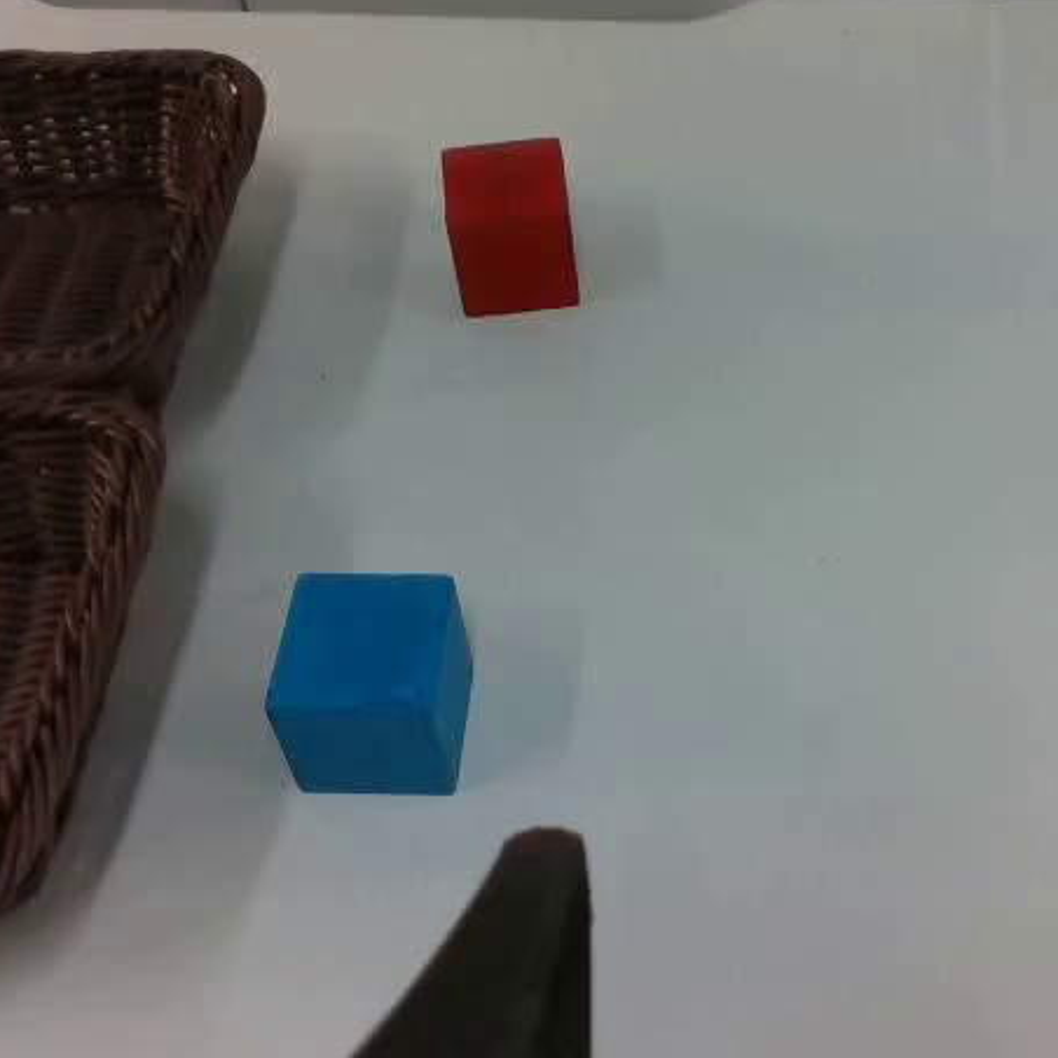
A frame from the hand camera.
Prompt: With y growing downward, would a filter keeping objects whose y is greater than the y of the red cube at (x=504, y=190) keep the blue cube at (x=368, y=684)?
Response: yes

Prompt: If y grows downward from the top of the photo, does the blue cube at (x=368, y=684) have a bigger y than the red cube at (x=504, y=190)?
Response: yes

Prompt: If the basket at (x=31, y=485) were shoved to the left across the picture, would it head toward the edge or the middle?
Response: the edge

